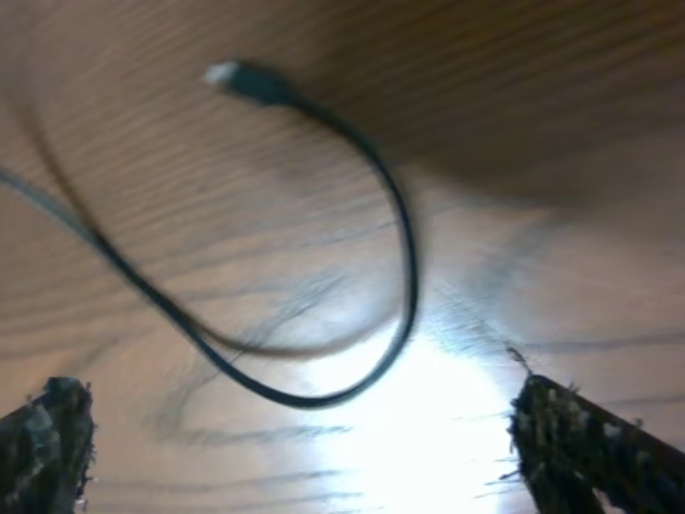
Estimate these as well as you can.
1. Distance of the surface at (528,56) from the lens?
15.4 centimeters
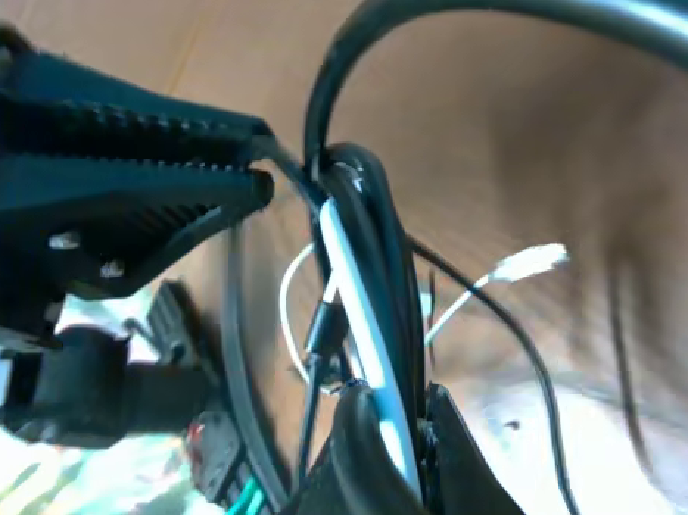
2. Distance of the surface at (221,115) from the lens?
15.9 centimeters
